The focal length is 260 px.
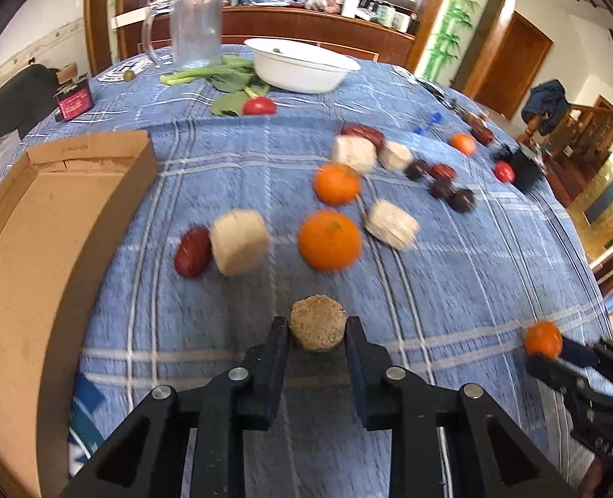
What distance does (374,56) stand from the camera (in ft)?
2.250

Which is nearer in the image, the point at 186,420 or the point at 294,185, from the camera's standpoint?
the point at 186,420

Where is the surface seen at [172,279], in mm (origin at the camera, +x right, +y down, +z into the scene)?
(-78, 17, 135)

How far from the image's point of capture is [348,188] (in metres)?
0.169

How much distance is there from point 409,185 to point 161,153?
22.8cm

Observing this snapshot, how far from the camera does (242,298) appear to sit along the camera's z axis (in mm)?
136

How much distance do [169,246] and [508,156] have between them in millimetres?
414

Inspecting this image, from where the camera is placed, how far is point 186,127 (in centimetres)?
20.5

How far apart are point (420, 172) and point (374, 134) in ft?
0.180

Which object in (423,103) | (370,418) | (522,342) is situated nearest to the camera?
(370,418)

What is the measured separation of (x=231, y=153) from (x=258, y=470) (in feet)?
0.722

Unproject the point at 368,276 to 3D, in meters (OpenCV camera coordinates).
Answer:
(0.038, 0.017, 0.157)

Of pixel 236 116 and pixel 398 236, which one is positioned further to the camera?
pixel 236 116

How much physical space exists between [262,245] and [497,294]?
0.598ft

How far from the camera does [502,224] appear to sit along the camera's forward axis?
212 millimetres

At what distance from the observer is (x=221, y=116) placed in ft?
0.717

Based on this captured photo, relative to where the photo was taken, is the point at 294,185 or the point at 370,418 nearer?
the point at 370,418

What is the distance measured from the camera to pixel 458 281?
165 mm

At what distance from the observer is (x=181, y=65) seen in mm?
280

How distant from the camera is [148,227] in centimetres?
15.2

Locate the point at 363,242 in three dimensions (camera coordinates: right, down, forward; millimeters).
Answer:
(38, -4, 171)

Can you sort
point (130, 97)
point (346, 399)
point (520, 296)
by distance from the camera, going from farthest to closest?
point (130, 97) > point (520, 296) > point (346, 399)

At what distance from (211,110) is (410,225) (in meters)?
0.232
